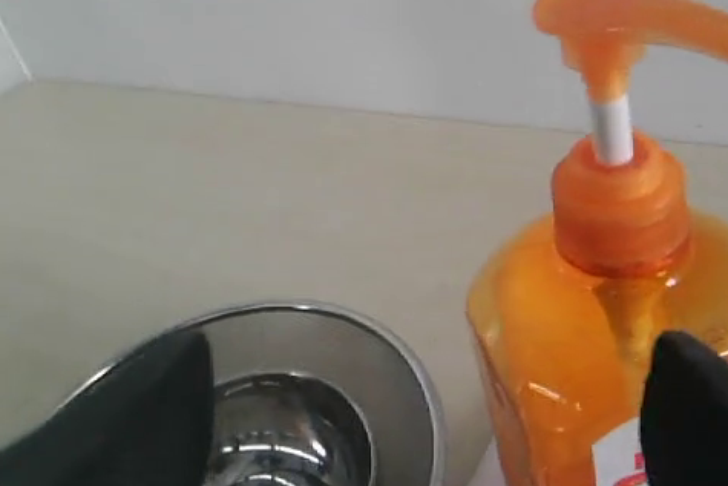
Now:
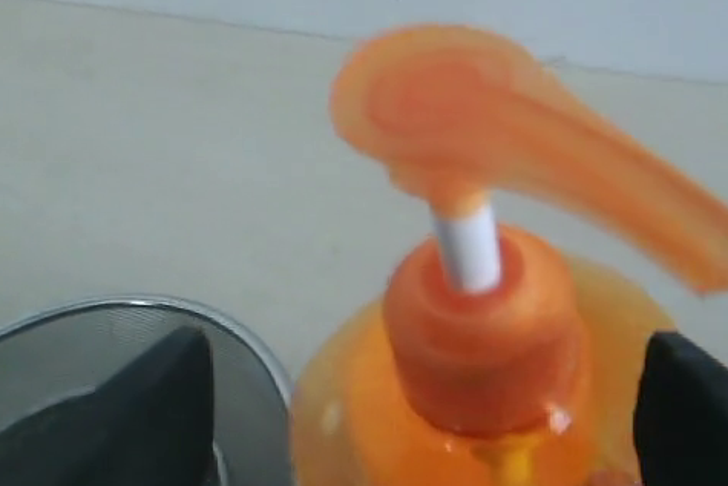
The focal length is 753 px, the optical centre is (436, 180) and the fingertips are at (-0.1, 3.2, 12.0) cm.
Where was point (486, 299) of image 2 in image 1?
[622, 169]
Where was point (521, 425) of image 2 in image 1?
[641, 269]
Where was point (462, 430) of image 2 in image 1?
[599, 267]
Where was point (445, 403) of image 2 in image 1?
[589, 245]
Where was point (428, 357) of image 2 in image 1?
[580, 210]
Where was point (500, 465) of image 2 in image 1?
[624, 299]
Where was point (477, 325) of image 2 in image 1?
[616, 186]
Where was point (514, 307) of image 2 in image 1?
[641, 175]
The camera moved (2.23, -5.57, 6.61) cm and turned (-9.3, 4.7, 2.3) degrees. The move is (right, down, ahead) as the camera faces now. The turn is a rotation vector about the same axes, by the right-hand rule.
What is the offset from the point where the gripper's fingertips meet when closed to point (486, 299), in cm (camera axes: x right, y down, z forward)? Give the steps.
Same point in image 1: (622, 169)
Lens distortion: small
Without the rotation = (622, 169) rotated by (9.3, -4.7, -2.3) degrees = (557, 40)
Shift in y = 40 - 299 = -259 px
Pixels from centre = 40 - 180 = -140 px
Depth = (focal length * move down - pixels from centre * move ahead) / shift = (753 * (-5.57) - (-140) * 6.61) / (-259) = (-4194.21 - (-925.4)) / (-259) = -3268.81 / (-259) = 12.6 cm
Right of the camera = (x - centre x) * depth / focal length = (486 - 436) * 12.6 / 753 = 0.8 cm
Down from the camera = (y - centre y) * depth / focal length = (299 - 180) * 12.6 / 753 = 2.0 cm
From the fingertips = (right, down, depth) - fingertips = (0.8, 2.0, 12.6) - (-0.1, 3.2, 12.0) = (0.9, -1.2, 0.6) cm
Between the fingers? maybe
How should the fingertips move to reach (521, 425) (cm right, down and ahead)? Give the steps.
Same point in image 1: (641, 269)
Lens distortion: small
Without the rotation = (641, 269) rotated by (9.3, -4.7, -2.3) degrees = (576, 139)
Shift in y = 139 - 425 = -286 px
Pixels from centre = 139 - 180 = -41 px
Depth = (focal length * move down - pixels from centre * move ahead) / shift = (753 * (-5.57) - (-41) * 6.61) / (-286) = (-4194.21 - (-271.01)) / (-286) = -3923.2 / (-286) = 13.7 cm
Right of the camera = (x - centre x) * depth / focal length = (521 - 436) * 13.7 / 753 = 1.5 cm
Down from the camera = (y - centre y) * depth / focal length = (425 - 180) * 13.7 / 753 = 4.5 cm
From the fingertips = (right, down, depth) - fingertips = (1.5, 4.5, 13.7) - (-0.1, 3.2, 12.0) = (1.6, 1.3, 1.7) cm
Between the fingers? maybe
